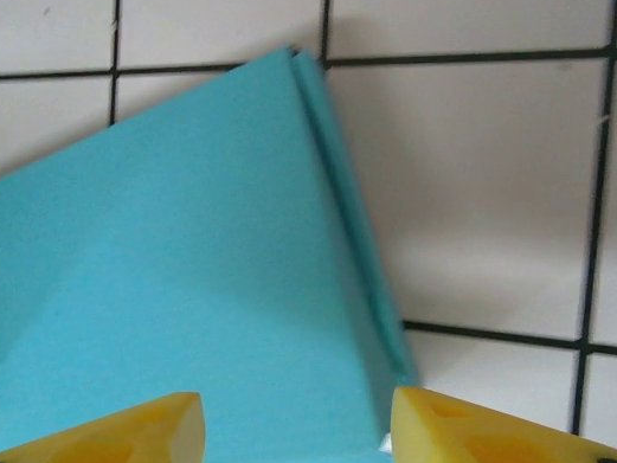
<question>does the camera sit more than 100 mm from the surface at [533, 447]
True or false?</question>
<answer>false</answer>
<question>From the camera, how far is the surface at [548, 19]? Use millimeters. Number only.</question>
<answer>167</answer>
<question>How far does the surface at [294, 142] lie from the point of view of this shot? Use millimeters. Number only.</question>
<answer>157</answer>
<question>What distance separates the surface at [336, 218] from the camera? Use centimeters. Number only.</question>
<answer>15.7</answer>
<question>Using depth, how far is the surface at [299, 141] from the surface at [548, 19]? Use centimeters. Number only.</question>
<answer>9.7</answer>
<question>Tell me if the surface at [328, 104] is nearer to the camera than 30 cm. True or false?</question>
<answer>true</answer>
